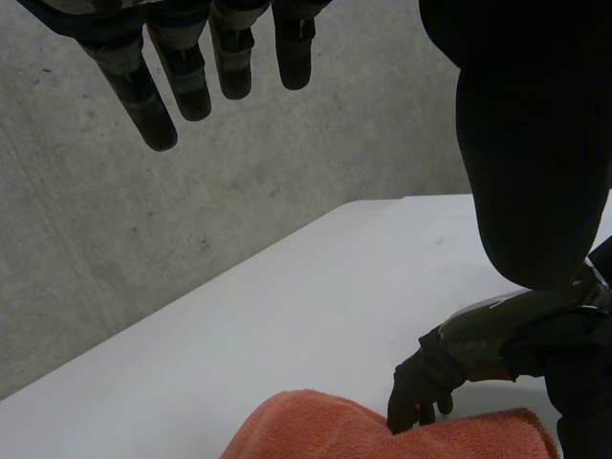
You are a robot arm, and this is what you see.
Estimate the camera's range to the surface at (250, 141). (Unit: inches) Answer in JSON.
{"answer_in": 32.1}

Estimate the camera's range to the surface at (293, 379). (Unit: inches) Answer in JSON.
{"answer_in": 15.4}

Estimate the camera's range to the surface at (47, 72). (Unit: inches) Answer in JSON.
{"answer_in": 22.1}

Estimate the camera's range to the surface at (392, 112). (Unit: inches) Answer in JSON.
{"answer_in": 45.9}

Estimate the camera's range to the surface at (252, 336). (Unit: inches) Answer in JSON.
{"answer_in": 19.6}

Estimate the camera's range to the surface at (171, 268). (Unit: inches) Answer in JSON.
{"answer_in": 27.8}

